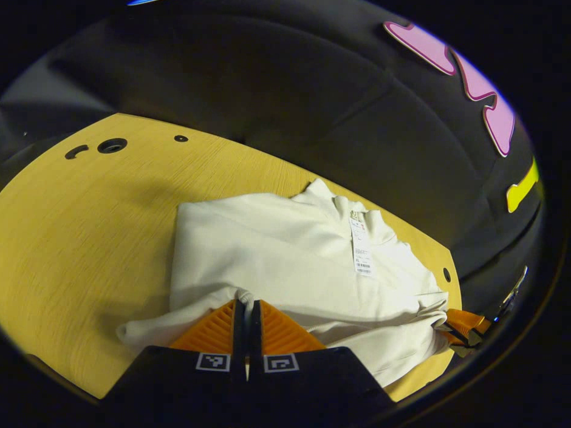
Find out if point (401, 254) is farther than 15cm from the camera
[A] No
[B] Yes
B
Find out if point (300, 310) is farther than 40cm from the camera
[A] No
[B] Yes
A
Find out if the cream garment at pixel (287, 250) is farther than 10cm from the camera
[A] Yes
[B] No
A
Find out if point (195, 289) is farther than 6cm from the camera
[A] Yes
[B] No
A
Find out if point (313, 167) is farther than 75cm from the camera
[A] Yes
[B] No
B
